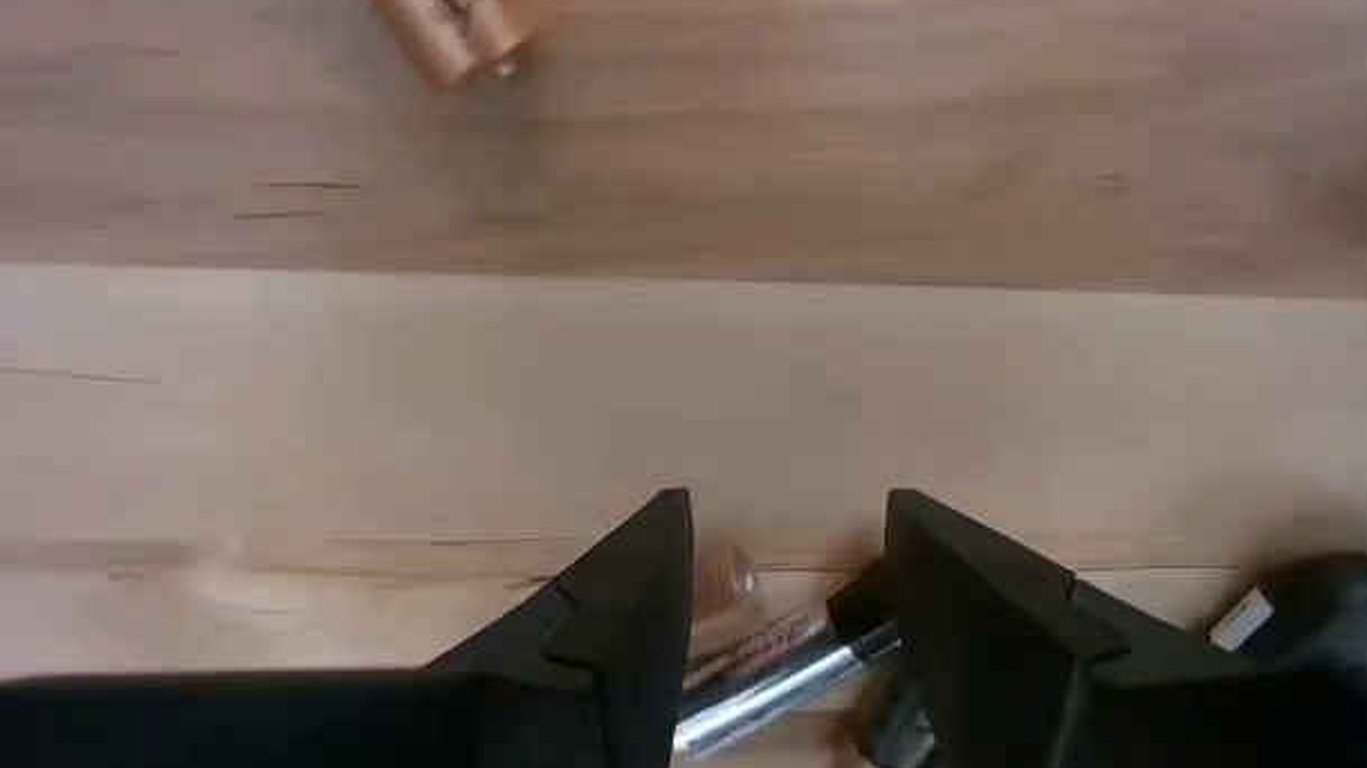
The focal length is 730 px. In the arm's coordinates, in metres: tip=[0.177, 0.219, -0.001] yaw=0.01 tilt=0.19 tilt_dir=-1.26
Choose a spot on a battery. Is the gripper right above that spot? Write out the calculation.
Battery: pixel (775, 677)
Going straight down, the gripper lands at: (794, 476)
Error right in the picture ≈ -0.003 m
Error up in the picture ≈ -0.033 m
Picture right, in the arm's axes = (cos(yaw), sin(yaw)) = (cos(0.01), sin(0.01)) = (1.000, 0.010)
Picture up, in the arm's axes = (-sin(yaw), cos(yaw)) = (-0.010, 1.000)
Move = error right * picture right + error up * picture up = -0.003 * (1.000, 0.010) + (-0.033) * (-0.010, 1.000) = (-0.003, -0.033) m
New position = tip + move = (0.177, 0.219) + (-0.003, -0.033) = (0.174, 0.186) m
Distance to move = sqrt((-0.003)^2 + (-0.033)^2) = 0.033 m
Lined up (within 0.02 m)? 0.033 >= 0.02, so no
